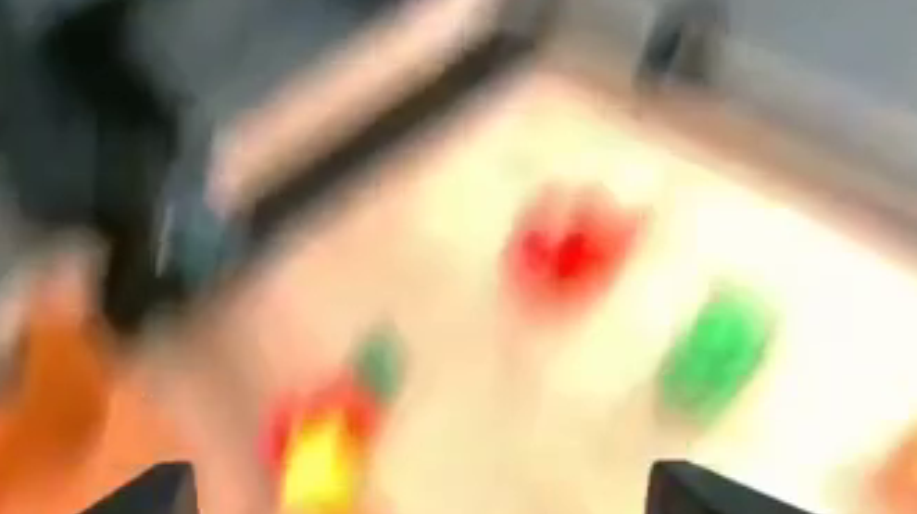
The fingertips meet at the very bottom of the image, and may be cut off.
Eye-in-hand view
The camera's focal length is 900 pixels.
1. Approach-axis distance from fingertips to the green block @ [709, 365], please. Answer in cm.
about 31.8 centimetres
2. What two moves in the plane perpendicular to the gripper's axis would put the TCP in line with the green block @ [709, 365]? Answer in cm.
16.8 centimetres to the right, 11.1 centimetres down
